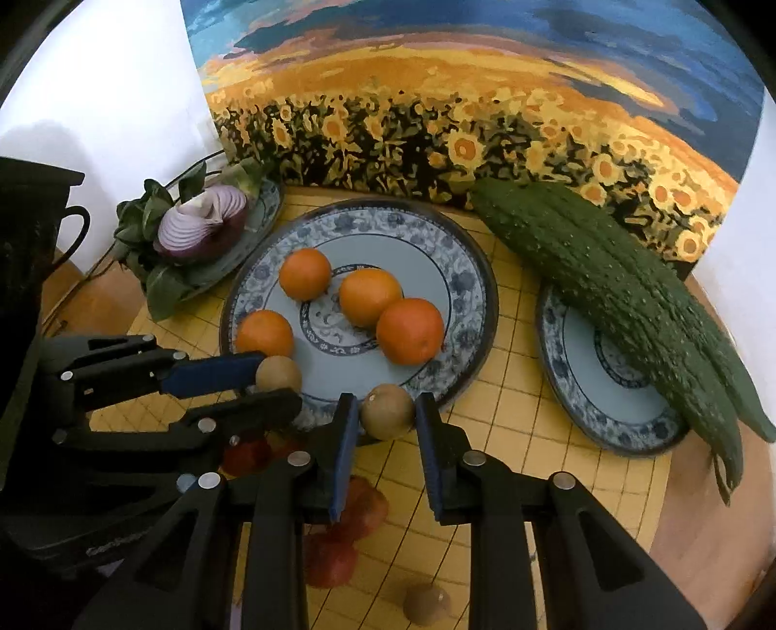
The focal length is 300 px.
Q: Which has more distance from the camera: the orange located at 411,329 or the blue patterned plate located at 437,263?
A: The blue patterned plate.
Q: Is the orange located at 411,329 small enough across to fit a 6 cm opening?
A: Yep.
